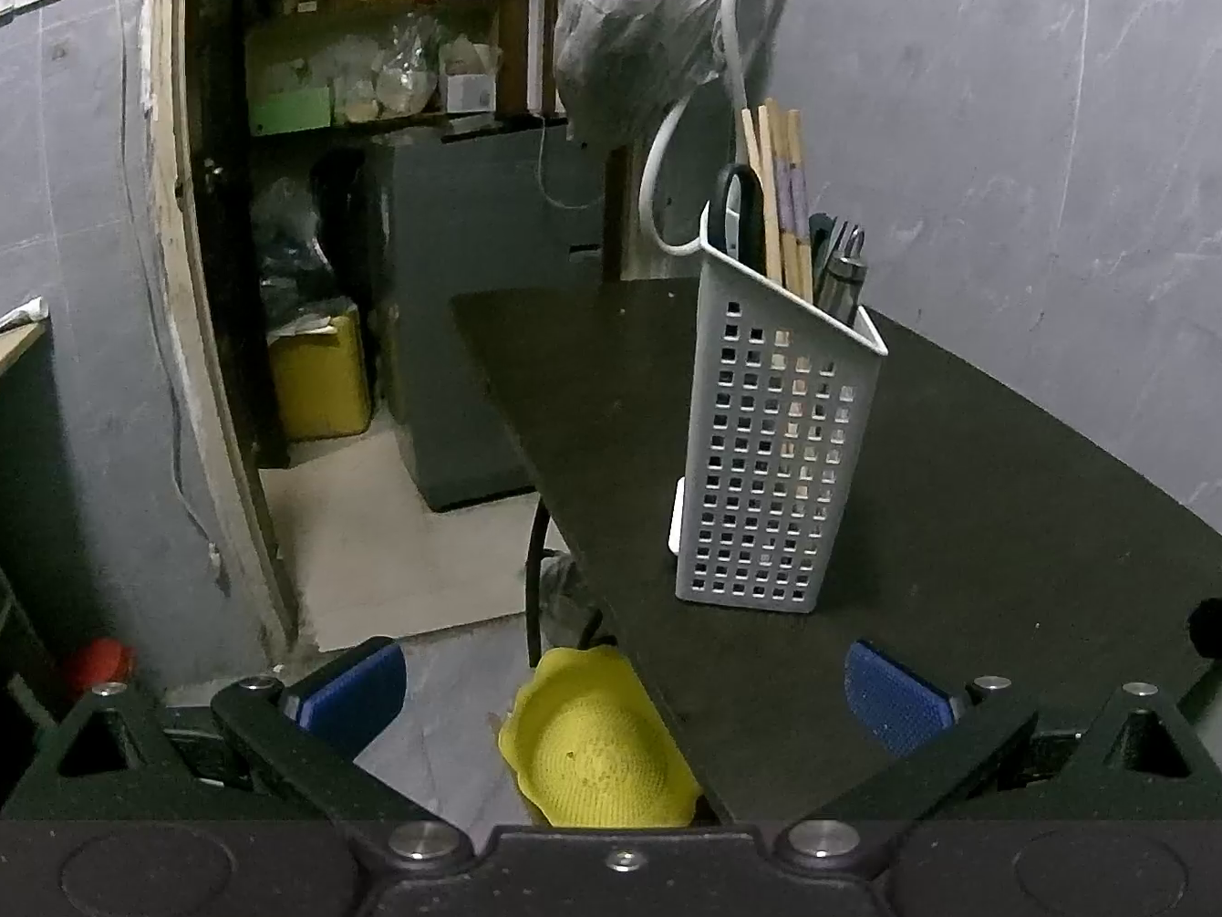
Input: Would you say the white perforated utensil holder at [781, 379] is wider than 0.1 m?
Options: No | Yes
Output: No
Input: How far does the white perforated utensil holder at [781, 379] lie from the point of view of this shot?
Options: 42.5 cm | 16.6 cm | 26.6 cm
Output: 26.6 cm
